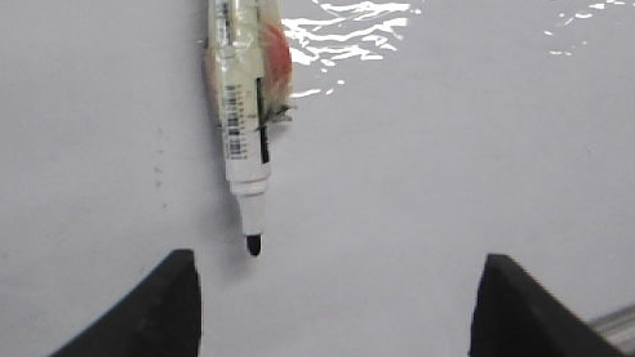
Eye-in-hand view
axial distance tip to the marker seen at [234, 53]:
0.099 m
fingertip-to-marker seen at [234, 53] lateral offset:
left: 0.031 m
the marker seen at [234, 53] vert. offset from the gripper's centerline, wrist cam:
up: 0.020 m
